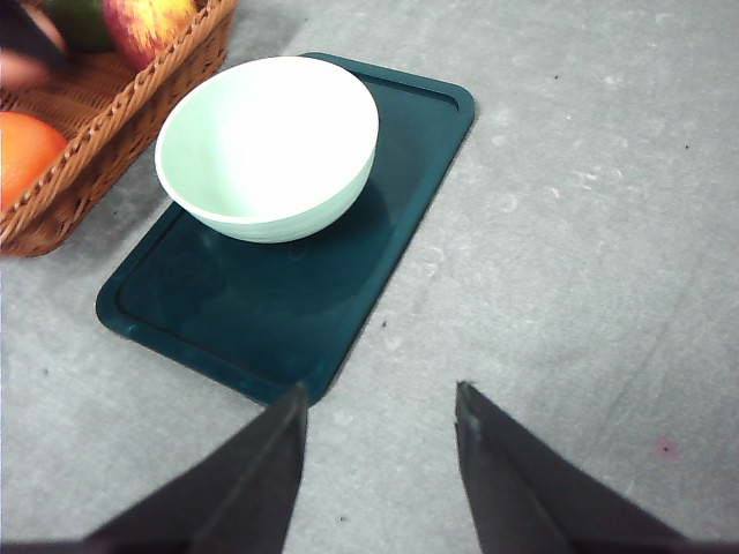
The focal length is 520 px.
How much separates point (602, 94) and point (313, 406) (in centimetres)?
30.4

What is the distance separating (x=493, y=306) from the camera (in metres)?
0.309

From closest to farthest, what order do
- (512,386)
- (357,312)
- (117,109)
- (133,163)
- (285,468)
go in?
1. (285,468)
2. (512,386)
3. (357,312)
4. (117,109)
5. (133,163)

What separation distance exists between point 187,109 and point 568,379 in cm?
28.1

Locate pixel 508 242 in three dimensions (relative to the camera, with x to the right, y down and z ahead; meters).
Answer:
(0.082, -0.021, 0.330)

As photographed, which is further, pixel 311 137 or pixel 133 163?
pixel 133 163

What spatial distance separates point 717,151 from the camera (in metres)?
0.350

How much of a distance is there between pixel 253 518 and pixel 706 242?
12.73 inches

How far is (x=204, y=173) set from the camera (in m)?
0.338

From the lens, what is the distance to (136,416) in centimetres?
29.6

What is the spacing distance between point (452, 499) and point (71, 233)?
0.307 meters

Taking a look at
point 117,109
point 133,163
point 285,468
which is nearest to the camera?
point 285,468

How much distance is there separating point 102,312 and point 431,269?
20.5cm

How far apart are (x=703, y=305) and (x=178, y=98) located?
388mm

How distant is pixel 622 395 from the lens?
0.276 m

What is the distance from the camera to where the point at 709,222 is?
0.324 metres

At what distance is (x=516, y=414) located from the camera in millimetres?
276

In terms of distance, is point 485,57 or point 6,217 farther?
point 485,57

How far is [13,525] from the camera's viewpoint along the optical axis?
272 millimetres

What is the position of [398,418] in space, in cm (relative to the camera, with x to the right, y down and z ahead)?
(1.1, 7.7, 28.2)

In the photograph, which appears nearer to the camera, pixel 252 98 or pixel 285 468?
pixel 285 468

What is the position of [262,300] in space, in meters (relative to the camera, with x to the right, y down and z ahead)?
(-0.072, 0.015, 0.322)

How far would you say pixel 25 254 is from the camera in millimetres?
348
